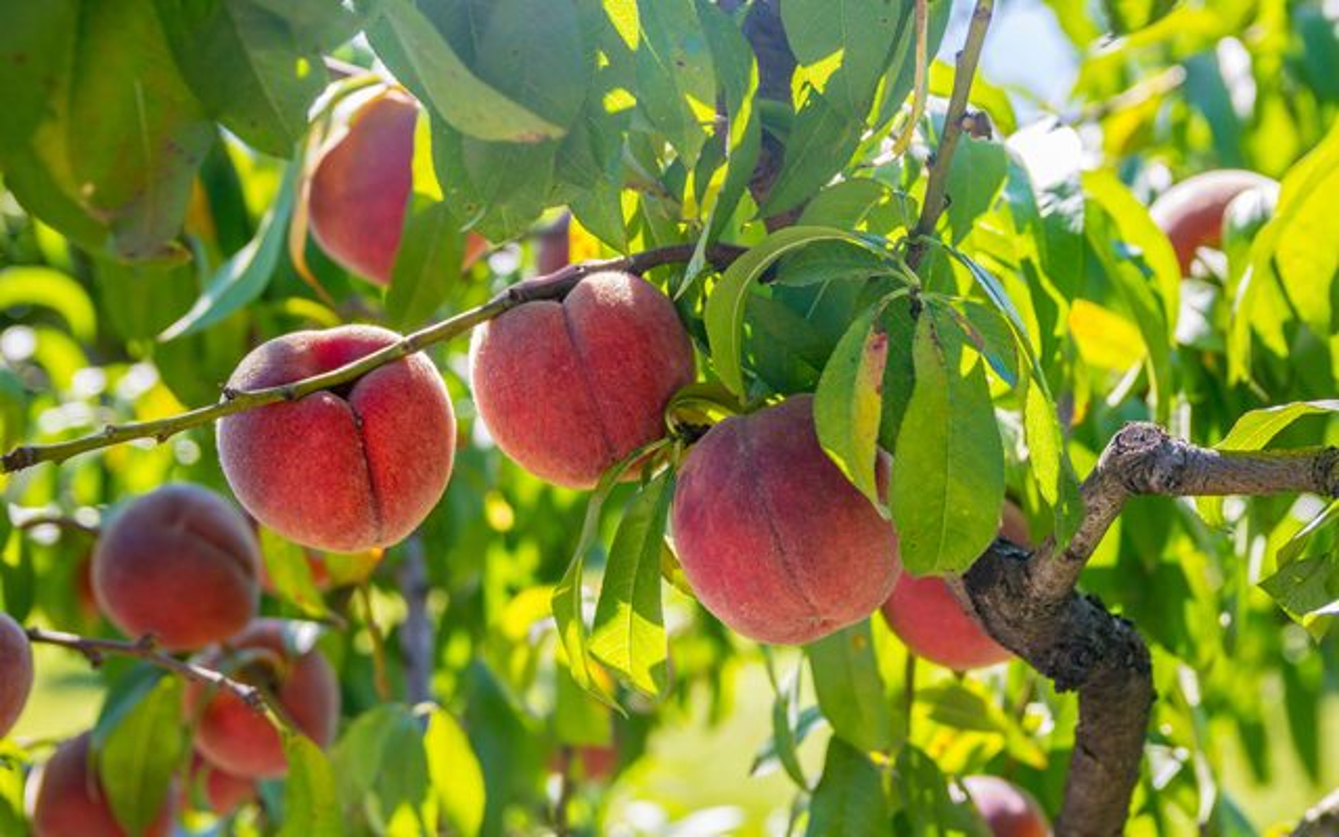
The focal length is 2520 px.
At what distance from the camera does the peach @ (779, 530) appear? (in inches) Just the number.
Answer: 30.9
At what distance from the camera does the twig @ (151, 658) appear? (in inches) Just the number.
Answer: 39.5
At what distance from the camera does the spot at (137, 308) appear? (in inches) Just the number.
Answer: 50.6
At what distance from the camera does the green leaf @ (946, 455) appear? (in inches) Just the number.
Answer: 29.6
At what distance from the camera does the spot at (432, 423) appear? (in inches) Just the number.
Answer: 32.2
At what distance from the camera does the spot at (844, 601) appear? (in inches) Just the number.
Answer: 31.3
